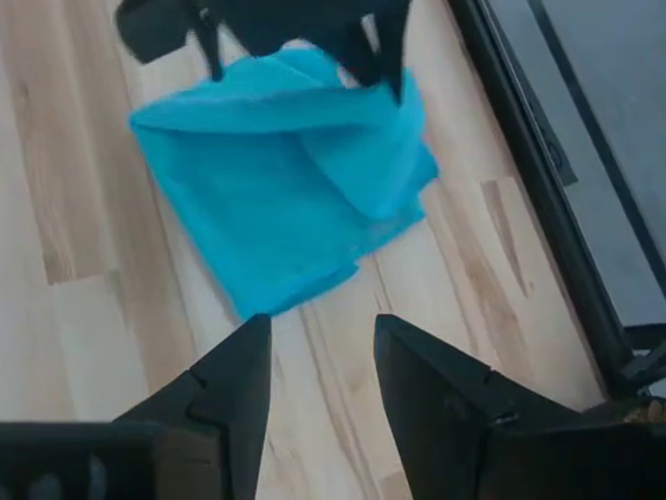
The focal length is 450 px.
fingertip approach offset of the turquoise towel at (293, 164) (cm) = 25.7
